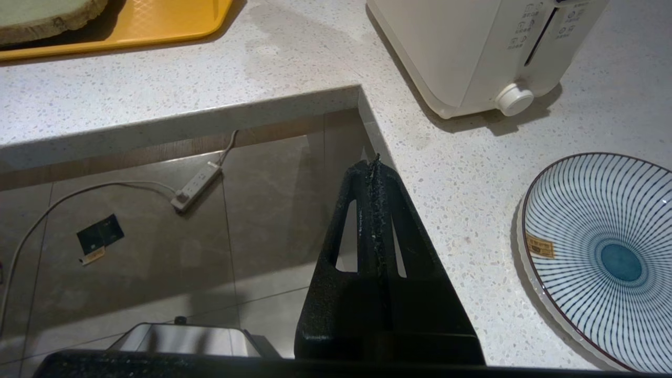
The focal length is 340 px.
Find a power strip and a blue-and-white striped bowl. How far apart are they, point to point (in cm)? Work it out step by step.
Power strip: at (190, 192), depth: about 123.0 cm
Blue-and-white striped bowl: at (596, 209), depth: about 29.4 cm
Gap in the image plane: about 76.6 cm
Depth gap = 123.0 - 29.4 = 93.6 cm
Straight-line distance = sqrt(gap in the image plane^2 + depth gap^2) = sqrt(76.6^2 + 93.6^2) = 120.9 cm
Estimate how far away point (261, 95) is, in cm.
35.4
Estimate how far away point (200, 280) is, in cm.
110.3
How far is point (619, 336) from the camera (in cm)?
24.0
